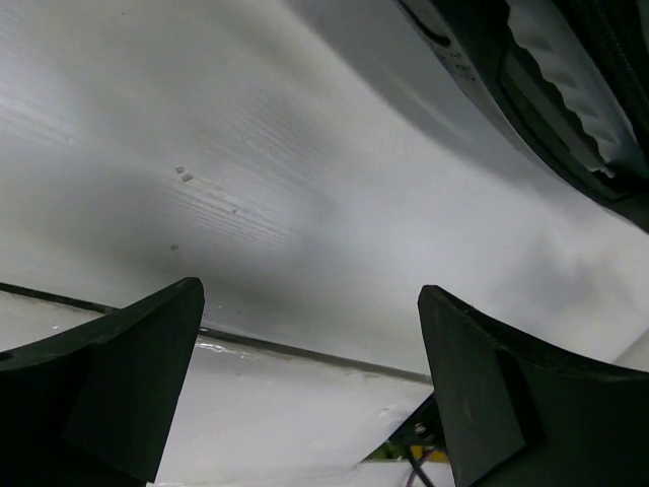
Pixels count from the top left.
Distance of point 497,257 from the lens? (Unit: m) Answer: 0.326
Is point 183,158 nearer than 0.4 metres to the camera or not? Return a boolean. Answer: True
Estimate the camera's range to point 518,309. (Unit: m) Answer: 0.390
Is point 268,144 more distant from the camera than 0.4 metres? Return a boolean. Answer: False
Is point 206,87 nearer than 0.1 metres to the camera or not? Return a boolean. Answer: False
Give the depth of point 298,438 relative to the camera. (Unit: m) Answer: 0.343
